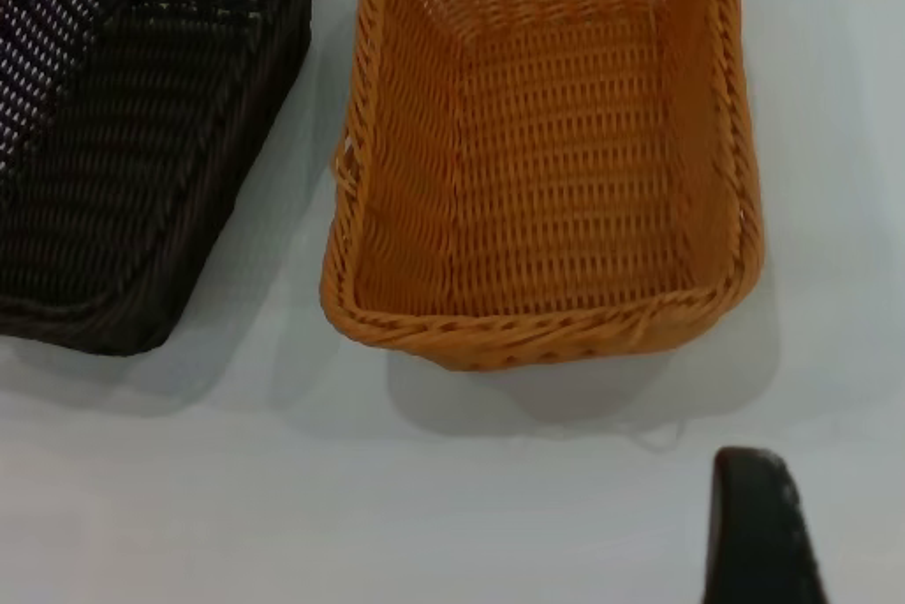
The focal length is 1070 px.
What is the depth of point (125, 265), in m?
0.507
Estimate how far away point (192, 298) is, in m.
0.577
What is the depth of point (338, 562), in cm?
48.9
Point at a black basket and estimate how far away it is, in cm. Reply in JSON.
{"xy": [143, 99], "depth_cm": 65.2}
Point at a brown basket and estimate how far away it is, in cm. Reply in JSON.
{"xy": [548, 136], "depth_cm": 58.7}
